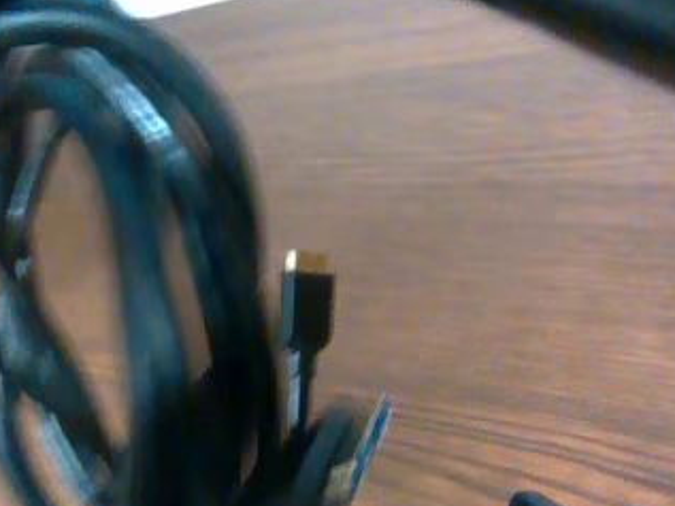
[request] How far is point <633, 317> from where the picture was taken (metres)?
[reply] 0.30
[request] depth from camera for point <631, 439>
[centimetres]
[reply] 27
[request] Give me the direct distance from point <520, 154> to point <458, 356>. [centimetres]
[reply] 13
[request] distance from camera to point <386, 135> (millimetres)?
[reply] 442
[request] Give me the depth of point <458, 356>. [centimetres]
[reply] 32
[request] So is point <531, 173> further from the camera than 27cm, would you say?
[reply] Yes.
